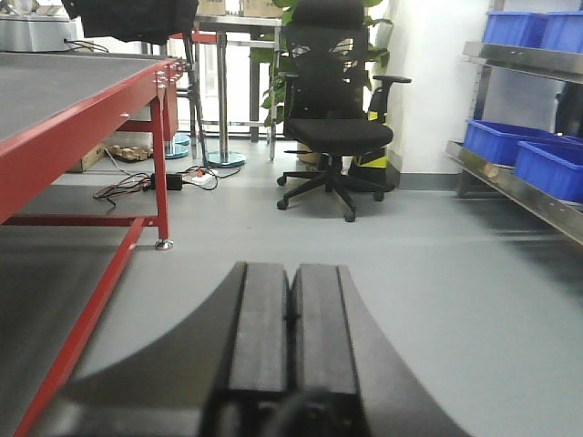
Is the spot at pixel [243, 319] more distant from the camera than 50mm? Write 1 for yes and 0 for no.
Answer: 1
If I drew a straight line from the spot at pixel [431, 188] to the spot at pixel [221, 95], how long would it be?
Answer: 145cm
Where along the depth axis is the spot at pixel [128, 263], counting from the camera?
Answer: 182cm
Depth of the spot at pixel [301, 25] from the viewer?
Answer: 243cm
